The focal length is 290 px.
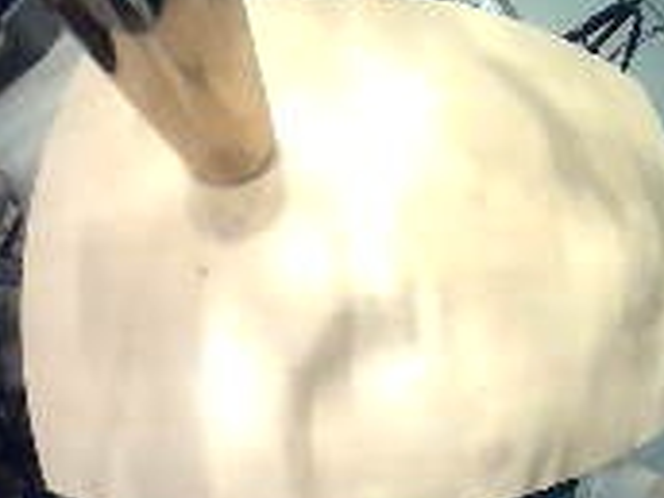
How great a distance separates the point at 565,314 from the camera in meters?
0.289

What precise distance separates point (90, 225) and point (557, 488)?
753 mm

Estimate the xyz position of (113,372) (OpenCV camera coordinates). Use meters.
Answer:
(-0.243, 0.126, 0.247)

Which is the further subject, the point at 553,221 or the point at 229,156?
the point at 553,221

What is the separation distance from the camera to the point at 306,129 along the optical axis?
12.73 inches

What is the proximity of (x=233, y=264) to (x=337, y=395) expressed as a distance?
168 mm

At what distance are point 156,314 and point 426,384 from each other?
291 mm

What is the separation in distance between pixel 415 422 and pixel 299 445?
121 mm

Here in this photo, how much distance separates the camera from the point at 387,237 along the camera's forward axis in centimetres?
29.7

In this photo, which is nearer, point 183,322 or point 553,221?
point 183,322

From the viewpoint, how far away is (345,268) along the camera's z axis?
0.287 meters

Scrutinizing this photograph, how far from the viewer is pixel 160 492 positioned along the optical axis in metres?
0.215

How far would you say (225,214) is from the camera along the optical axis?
29.5cm

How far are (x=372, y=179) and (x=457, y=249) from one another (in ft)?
0.380

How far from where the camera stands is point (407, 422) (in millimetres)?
252

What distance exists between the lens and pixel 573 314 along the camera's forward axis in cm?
28.9

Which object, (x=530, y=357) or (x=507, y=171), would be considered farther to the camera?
(x=507, y=171)

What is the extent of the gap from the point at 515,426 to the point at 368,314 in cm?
21.9

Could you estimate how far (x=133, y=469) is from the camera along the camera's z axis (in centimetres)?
21.9

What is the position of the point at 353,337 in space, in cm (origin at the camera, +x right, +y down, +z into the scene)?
(2.1, 8.5, 27.0)

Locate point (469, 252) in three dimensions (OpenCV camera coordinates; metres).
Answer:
(0.147, 0.000, 0.298)
